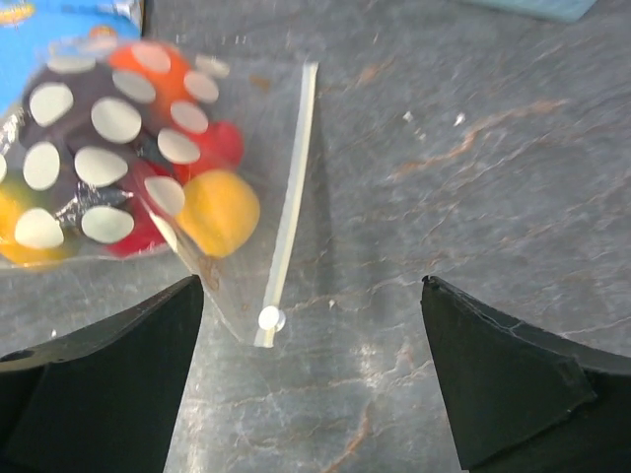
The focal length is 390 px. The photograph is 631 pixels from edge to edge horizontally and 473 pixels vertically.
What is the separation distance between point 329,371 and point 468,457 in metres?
0.23

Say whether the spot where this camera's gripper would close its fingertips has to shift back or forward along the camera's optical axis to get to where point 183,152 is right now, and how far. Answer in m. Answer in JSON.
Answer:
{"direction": "forward", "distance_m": 0.121}

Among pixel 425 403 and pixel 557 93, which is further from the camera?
pixel 557 93

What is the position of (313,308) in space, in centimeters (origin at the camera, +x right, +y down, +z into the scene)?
(-0.2, 6.2, 33.8)

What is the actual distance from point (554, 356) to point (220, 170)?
0.25m

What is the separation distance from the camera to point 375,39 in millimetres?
372

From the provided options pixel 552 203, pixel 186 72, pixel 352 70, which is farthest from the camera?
pixel 352 70

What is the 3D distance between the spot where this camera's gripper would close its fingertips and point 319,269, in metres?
0.19

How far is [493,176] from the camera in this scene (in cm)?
34.6

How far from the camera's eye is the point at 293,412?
0.33 metres

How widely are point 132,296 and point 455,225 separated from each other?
0.30m

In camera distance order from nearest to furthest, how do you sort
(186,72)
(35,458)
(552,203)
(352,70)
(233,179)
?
(35,458)
(233,179)
(186,72)
(552,203)
(352,70)

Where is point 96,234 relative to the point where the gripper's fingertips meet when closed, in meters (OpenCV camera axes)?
(-0.135, -0.019, 0.088)

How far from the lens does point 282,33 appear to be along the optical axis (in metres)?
0.38

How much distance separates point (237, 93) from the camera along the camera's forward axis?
37.2cm

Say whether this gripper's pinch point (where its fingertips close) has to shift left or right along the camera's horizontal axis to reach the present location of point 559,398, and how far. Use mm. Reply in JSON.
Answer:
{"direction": "right", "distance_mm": 44}

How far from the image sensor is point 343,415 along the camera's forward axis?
32.3cm

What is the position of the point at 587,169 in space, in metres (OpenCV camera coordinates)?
(0.244, -0.061, 0.343)

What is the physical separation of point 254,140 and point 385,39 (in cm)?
16.1

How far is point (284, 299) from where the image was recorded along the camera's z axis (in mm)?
340

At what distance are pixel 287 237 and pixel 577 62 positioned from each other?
32.0cm

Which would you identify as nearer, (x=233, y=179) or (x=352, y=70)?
(x=233, y=179)

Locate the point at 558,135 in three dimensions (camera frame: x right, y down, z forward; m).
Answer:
(0.222, -0.094, 0.349)

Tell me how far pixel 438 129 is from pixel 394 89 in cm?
5.7

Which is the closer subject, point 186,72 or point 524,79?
point 186,72

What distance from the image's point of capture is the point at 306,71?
371 millimetres

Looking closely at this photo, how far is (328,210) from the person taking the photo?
1.148 feet
